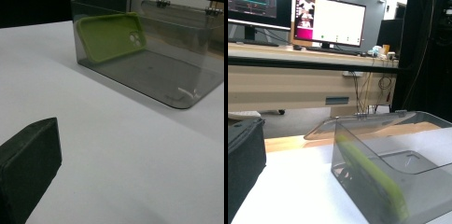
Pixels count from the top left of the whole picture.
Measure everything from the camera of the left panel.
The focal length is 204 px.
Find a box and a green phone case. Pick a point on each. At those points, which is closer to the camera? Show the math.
Box: at (159, 51), depth ~ 23.3 cm
Green phone case: at (111, 35), depth ~ 27.3 cm
Comparison: 23.3 < 27.3
Closer: box
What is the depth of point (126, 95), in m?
0.278
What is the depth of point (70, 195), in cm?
15.1
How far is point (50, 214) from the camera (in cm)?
13.8
